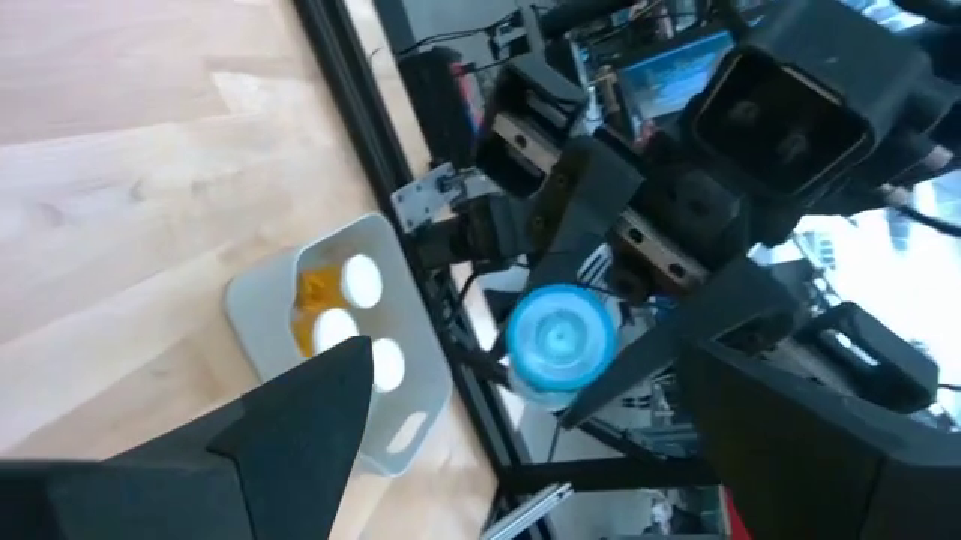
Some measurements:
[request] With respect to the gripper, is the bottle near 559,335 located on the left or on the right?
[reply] right
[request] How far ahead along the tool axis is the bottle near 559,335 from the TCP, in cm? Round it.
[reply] approximately 3 centimeters
